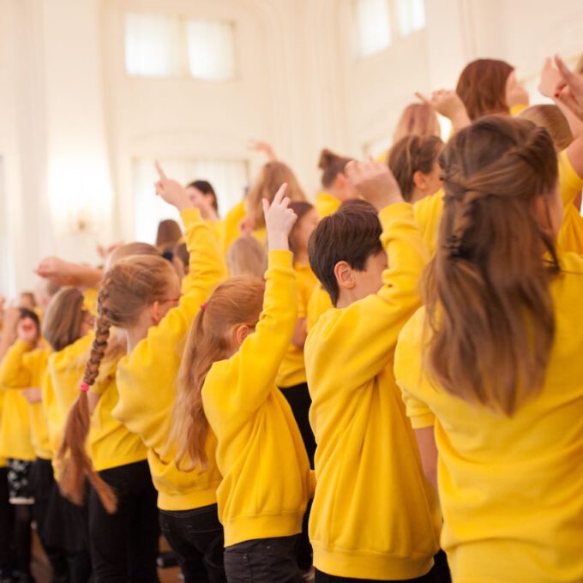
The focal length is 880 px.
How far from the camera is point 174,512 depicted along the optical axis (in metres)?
2.89

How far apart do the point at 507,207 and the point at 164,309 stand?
182 cm

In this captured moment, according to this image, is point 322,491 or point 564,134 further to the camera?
point 564,134

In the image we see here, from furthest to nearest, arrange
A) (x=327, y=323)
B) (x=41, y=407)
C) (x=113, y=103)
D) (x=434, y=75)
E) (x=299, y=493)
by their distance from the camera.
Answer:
1. (x=113, y=103)
2. (x=434, y=75)
3. (x=41, y=407)
4. (x=299, y=493)
5. (x=327, y=323)

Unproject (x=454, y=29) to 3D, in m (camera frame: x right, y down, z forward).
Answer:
(1.43, -2.29, 7.69)

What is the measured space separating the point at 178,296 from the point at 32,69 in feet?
22.9

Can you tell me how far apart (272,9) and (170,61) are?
140 centimetres

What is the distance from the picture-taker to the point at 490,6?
756 centimetres

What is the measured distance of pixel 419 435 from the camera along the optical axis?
69.0 inches

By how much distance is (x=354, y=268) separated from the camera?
88.3 inches

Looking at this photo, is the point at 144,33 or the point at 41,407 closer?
the point at 41,407

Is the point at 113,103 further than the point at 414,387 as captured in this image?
Yes

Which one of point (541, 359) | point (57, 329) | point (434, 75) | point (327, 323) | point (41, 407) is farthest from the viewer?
point (434, 75)

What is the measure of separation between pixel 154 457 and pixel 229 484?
555 millimetres

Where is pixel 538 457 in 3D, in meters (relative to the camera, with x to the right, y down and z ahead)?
(0.43, 0.29, 1.53)

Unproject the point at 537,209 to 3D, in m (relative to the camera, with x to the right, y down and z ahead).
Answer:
(0.43, -0.14, 1.53)

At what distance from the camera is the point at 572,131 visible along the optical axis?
2.18m

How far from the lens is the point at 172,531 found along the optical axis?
9.66 ft

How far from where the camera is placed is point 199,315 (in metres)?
2.68

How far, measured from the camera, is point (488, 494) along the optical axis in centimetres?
156

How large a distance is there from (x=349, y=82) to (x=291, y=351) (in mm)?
7172

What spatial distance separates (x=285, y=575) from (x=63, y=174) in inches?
291

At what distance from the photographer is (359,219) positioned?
89.0 inches
